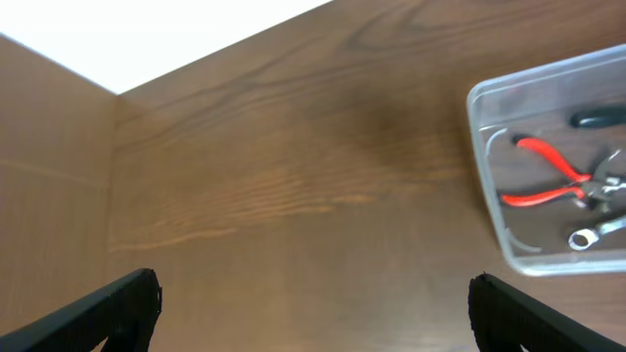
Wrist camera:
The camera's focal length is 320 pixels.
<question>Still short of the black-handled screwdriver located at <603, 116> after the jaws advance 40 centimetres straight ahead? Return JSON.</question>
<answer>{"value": false}</answer>
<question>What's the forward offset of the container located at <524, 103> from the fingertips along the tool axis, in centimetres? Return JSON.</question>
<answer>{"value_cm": 27.7}</answer>
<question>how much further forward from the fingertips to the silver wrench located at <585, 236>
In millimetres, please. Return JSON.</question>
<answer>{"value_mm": 197}</answer>
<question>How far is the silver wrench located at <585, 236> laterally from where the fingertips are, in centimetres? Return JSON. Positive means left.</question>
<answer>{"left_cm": -28.2}</answer>
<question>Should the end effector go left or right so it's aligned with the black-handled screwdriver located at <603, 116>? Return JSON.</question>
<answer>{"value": "right"}</answer>
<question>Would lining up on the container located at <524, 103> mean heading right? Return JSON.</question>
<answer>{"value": true}</answer>
